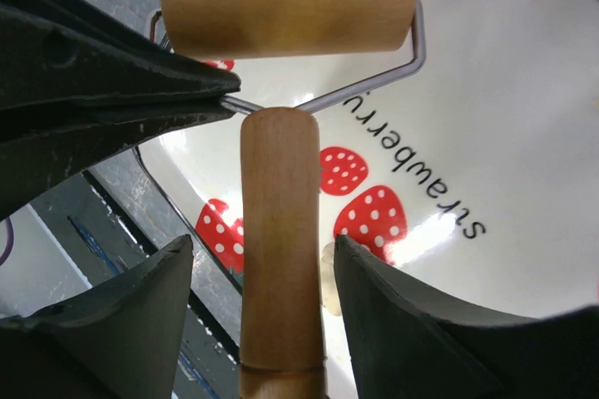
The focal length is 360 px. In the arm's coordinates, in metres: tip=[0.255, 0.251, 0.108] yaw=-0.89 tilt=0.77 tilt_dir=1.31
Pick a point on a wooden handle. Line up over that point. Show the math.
Wooden handle: at (282, 353)
Where the gripper would land: (342, 189)
Error right in the image: about 0.029 m (as if seen from straight overhead; perspective puts the point's pixel left of the landing spot)
Error up in the image: about -0.015 m
Image right, in the arm's axes = (cos(yaw), sin(yaw)) = (cos(-0.89), sin(-0.89)) = (0.629, -0.777)
Image up, in the arm's axes = (-sin(yaw), cos(yaw)) = (0.777, 0.629)
Move = error right * image right + error up * image up = 0.029 * (0.629, -0.777) + (-0.015) * (0.777, 0.629) = (0.007, -0.032) m
Target = tip + move = (0.255, 0.251) + (0.007, -0.032) = (0.262, 0.219) m
Length of the move = sqrt(0.007^2 + (-0.032)^2) = 0.033 m
Already lined up (within 0.02 m)? 0.033 >= 0.02, so no
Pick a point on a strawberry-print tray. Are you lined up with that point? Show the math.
Strawberry-print tray: at (470, 154)
Where the gripper would land: (342, 189)
Error right in the image: about 0.069 m
Error up in the image: about 0.029 m
Image right, in the arm's axes = (cos(yaw), sin(yaw)) = (cos(-0.89), sin(-0.89)) = (0.629, -0.777)
Image up, in the arm's axes = (-sin(yaw), cos(yaw)) = (0.777, 0.629)
Move = error right * image right + error up * image up = 0.069 * (0.629, -0.777) + 0.029 * (0.777, 0.629) = (0.066, -0.035) m
Target = tip + move = (0.255, 0.251) + (0.066, -0.035) = (0.321, 0.216) m
Length of the move = sqrt(0.066^2 + (-0.035)^2) = 0.075 m
Lined up (within 0.02 m)? 0.075 >= 0.02, so no
